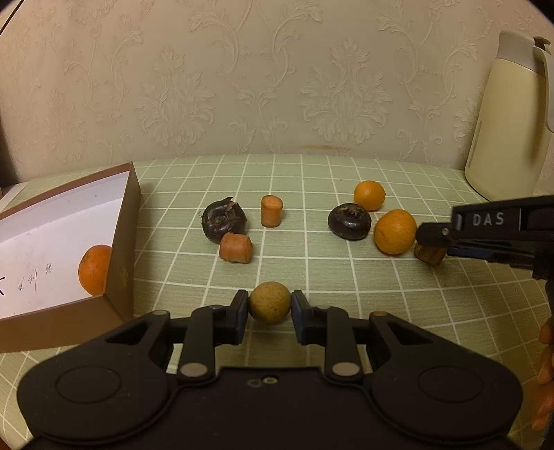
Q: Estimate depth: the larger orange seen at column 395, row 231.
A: 7.2 inches
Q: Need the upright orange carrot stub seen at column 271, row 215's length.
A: 1.2 inches
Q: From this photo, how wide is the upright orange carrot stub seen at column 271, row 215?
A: 0.8 inches
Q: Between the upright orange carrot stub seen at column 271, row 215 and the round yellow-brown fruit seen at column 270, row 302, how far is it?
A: 4.3 inches
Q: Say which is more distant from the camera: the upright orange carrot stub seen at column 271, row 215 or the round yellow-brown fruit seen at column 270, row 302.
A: The upright orange carrot stub
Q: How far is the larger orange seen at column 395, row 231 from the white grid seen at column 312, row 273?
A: 2.9 inches
